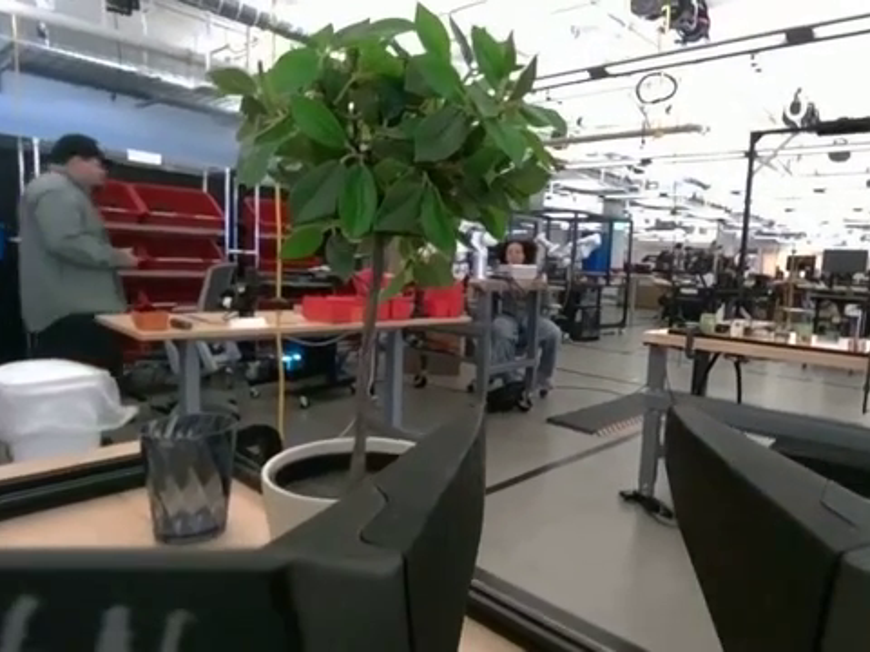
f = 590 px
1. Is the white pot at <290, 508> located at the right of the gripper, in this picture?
No.
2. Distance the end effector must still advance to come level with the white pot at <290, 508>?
Still 21.8 centimeters.
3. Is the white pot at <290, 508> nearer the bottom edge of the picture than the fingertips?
Yes.
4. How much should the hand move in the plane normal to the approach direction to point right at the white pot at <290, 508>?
It's 15.8 centimeters to the left and 18.6 centimeters down in the gripper's frame.
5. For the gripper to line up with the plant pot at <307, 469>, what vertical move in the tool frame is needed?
20.6 centimeters down.
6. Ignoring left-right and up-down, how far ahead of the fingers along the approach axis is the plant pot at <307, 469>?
29.1 centimeters or so.
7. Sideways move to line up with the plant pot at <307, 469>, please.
That's 17.5 centimeters to the left.
